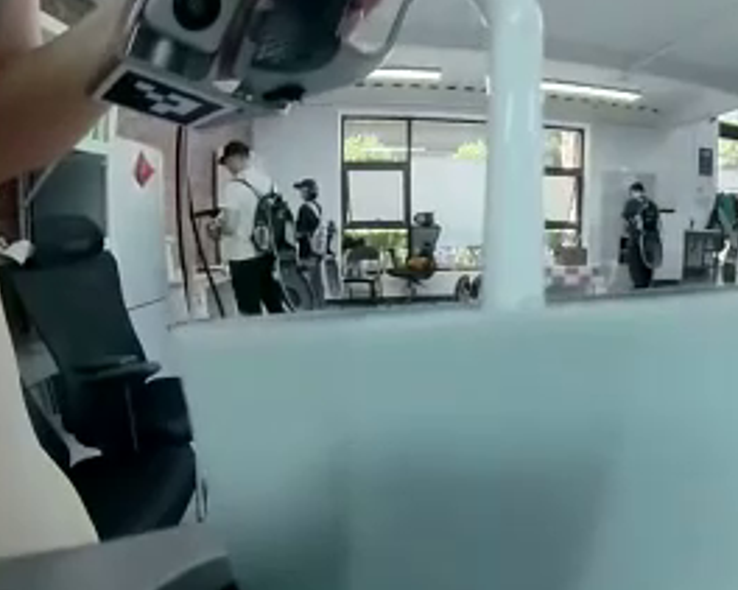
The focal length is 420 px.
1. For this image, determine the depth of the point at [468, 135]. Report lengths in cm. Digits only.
548.0
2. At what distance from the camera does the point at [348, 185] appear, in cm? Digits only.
595.5
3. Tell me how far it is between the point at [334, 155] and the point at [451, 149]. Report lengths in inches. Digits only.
62.0
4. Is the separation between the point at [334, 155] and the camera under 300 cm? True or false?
False
